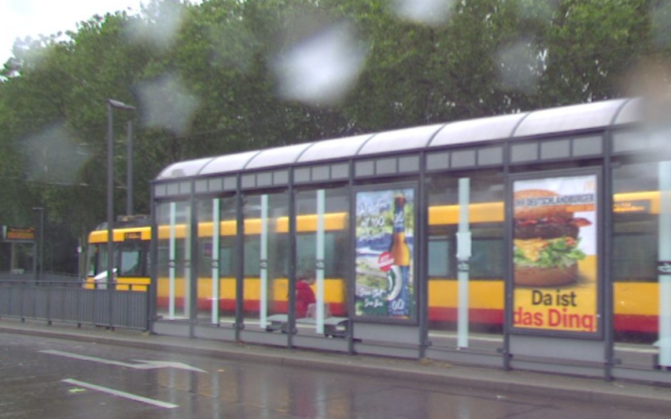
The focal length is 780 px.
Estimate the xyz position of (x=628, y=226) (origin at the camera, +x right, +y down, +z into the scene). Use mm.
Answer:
(3144, 170, 8089)

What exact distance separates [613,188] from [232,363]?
6445mm

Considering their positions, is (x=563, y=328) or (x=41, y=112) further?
(x=41, y=112)

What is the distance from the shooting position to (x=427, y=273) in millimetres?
10237

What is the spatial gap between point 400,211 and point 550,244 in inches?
95.1

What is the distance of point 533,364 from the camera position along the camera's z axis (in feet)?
28.9

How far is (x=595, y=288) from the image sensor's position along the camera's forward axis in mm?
8250

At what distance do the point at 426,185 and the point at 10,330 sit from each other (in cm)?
1225

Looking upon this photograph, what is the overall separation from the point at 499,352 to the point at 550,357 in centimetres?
237

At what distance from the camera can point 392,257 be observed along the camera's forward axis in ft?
34.8

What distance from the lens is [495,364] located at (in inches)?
365

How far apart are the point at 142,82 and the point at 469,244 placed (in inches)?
1631

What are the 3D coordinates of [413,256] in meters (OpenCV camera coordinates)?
(1.04, 0.61, 10.31)

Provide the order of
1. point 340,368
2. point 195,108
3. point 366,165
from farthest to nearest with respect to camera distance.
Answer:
point 195,108, point 366,165, point 340,368

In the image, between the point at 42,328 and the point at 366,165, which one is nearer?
the point at 366,165

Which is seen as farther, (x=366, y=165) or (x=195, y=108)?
(x=195, y=108)

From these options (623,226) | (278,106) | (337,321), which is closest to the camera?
(623,226)

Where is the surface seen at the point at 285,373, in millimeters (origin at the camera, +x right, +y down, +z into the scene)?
(-679, 2232, 11120)

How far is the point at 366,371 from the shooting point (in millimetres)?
9979

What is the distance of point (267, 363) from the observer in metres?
11.5

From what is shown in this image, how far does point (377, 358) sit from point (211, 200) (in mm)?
6444

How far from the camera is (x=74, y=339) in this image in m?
16.1

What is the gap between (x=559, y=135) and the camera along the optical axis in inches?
344
